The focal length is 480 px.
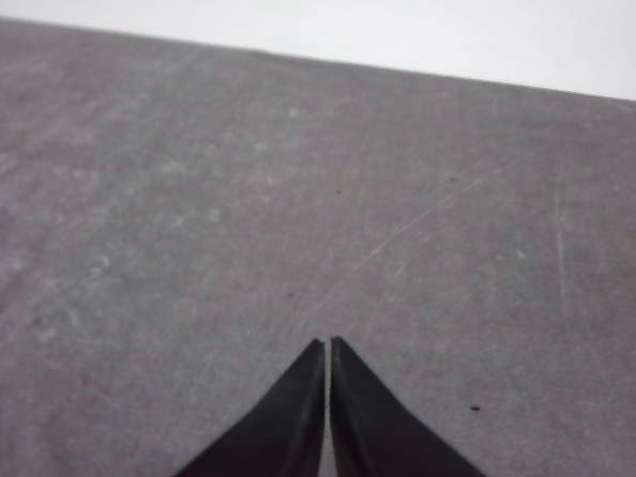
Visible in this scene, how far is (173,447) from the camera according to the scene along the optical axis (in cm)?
22.9

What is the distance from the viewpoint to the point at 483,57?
2.168 ft

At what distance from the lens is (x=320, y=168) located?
44.6 centimetres

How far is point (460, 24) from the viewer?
640mm

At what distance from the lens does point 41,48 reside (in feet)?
2.050

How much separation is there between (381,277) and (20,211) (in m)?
0.267

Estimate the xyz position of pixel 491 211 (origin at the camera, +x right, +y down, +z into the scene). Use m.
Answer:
(0.149, -0.023, 0.412)

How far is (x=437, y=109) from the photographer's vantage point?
1.898 ft

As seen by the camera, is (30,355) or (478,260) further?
(478,260)

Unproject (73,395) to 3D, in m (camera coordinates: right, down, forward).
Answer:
(-0.123, 0.079, 0.247)

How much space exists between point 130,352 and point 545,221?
333 mm

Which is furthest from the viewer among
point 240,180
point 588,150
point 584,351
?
point 588,150

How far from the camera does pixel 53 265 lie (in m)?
0.318

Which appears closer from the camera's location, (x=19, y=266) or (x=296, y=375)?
(x=296, y=375)

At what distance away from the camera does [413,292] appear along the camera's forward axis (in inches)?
12.82

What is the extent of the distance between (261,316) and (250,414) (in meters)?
0.214

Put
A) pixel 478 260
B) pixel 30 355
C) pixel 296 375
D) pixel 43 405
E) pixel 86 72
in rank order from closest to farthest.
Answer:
pixel 296 375 → pixel 43 405 → pixel 30 355 → pixel 478 260 → pixel 86 72

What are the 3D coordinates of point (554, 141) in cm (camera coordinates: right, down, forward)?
(26.0, -10.7, 53.3)

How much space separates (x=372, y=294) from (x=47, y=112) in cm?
38.2

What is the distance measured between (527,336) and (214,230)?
22.6 centimetres

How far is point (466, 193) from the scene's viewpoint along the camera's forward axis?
0.431 metres

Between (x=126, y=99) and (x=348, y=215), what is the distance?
29.6 cm

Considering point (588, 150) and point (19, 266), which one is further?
point (588, 150)
